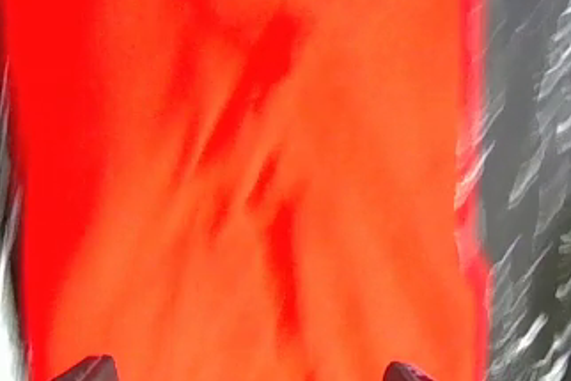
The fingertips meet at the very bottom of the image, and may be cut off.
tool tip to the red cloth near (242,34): 158 mm
